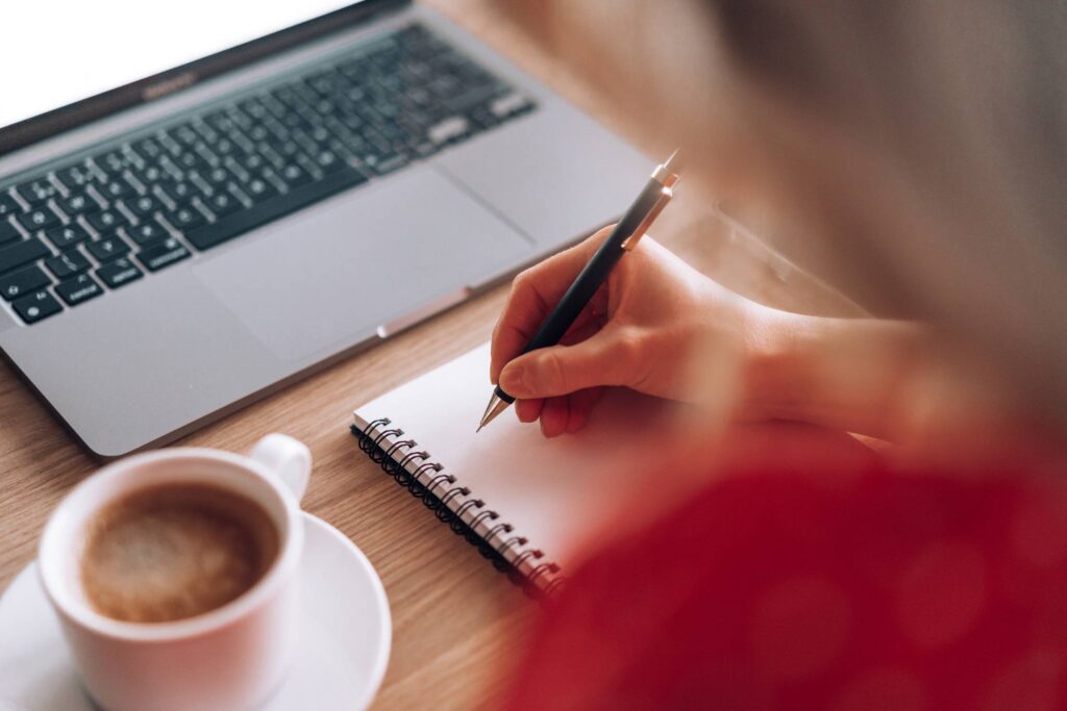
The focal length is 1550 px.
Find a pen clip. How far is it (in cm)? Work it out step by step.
Pixel: (652, 213)
Opposite edges: (626, 251), (676, 176)
Apparent size = √((676 - 626)² + (251 - 176)²) = 90 px
True size ≈ 3.4 cm
Depth = focal length · true size / apparent size = 1550 · 3.4 / 90 = 58.6 cm
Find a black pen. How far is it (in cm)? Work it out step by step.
Pixel: (596, 270)
Opposite edges: (477, 430), (675, 150)
Apparent size = √((675 - 477)² + (430 - 150)²) = 343 px
True size ≈ 12.9 cm
Depth = focal length · true size / apparent size = 1550 · 12.9 / 343 = 58.3 cm
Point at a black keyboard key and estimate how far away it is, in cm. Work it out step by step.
Pixel: (273, 208)
Opposite edges: (192, 242), (361, 174)
Apparent size = √((361 - 192)² + (242 - 174)²) = 182 px
True size ≈ 8.1 cm
Depth = focal length · true size / apparent size = 1550 · 8.1 / 182 = 69.0 cm
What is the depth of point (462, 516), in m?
0.567
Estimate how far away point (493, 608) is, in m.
0.549
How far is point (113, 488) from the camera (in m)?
0.490
